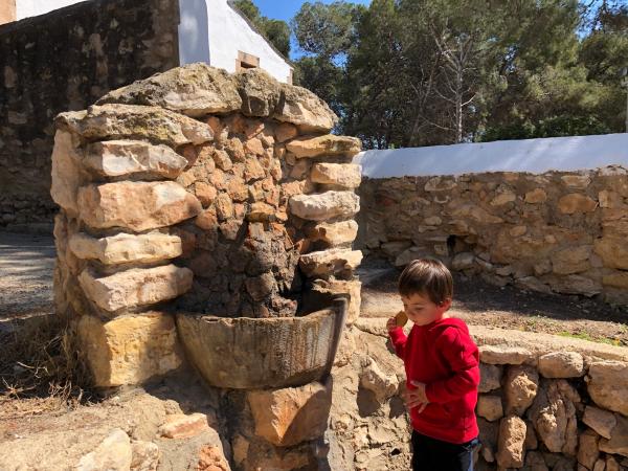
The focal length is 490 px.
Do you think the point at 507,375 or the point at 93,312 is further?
the point at 507,375

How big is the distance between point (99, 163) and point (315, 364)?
115cm

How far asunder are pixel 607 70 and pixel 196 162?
509 inches

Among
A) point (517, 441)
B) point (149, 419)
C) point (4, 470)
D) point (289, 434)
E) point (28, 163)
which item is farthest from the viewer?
point (28, 163)

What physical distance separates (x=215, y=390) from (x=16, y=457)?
2.58 ft

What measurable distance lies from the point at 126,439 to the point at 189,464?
32cm

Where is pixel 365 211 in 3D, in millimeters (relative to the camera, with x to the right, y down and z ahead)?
(549, -250, 5191)

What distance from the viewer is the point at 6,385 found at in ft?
5.70

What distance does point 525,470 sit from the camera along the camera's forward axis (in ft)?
9.58

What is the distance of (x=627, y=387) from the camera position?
8.97 ft

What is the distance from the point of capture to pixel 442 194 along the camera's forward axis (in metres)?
4.68

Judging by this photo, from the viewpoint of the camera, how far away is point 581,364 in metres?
2.83

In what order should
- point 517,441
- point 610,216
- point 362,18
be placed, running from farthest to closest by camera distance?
point 362,18, point 610,216, point 517,441

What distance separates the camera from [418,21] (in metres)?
12.8

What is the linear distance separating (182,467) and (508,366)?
2.02 meters

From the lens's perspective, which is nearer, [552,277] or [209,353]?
[209,353]

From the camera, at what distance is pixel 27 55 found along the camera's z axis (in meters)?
6.70

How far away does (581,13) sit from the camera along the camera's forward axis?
359 inches

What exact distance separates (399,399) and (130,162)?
6.15 feet

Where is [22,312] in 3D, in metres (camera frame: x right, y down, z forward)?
(-1.67, 0.44, 2.80)

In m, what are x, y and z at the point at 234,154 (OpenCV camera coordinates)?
(-0.36, -0.37, 2.21)

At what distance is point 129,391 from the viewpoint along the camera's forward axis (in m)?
1.80

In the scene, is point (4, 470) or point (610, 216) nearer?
point (4, 470)
